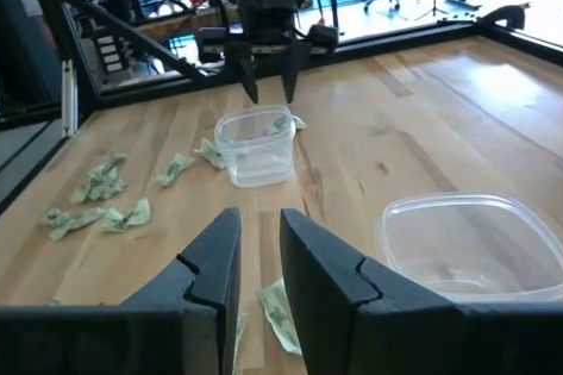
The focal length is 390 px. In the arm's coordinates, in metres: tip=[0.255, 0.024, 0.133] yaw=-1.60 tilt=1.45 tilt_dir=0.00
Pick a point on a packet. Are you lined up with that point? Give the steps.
Packet: at (276, 307)
Where the gripper would land if lowered vertically: below the picture
Gap right in the picture ≈ -0.016 m
Gap up in the picture ≈ 0.101 m
Picture right, in the arm's axes = (cos(yaw), sin(yaw)) = (cos(-1.60), sin(-1.60)) = (-0.029, -1.000)
Picture up, in the arm's axes = (-sin(yaw), cos(yaw)) = (1.000, -0.029)
Move = gap right * picture right + gap up * picture up = -0.016 * (-0.029, -1.000) + 0.101 * (1.000, -0.029) = (0.101, 0.013) m
Goal = tip + move = (0.255, 0.024) + (0.101, 0.013) = (0.356, 0.037) m
Distance to move = sqrt(0.101^2 + 0.013^2) = 0.102 m
Lined up (within 0.02 m)? 0.102 >= 0.02, so no
